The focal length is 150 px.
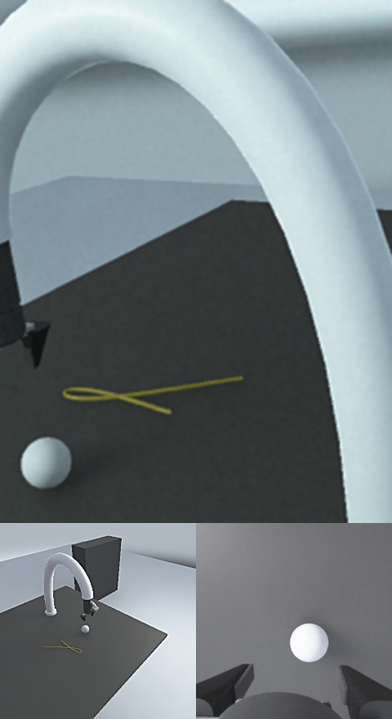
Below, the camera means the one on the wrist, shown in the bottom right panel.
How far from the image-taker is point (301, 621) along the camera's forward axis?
0.789 feet

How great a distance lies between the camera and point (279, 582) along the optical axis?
22.7cm

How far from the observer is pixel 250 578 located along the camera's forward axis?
0.759ft

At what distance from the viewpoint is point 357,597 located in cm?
21.9

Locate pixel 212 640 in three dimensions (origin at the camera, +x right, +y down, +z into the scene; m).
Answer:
(-0.135, 0.032, 0.269)

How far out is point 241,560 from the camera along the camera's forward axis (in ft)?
0.739

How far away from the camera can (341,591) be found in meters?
0.219

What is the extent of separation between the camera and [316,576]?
0.716ft

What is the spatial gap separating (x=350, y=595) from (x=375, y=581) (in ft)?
0.135

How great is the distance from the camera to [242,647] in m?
0.266

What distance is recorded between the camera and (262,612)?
0.801 feet

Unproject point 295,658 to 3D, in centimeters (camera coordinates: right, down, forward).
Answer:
(0.4, 6.4, 26.1)

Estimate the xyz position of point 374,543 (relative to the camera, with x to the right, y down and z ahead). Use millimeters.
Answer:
(110, -105, 196)
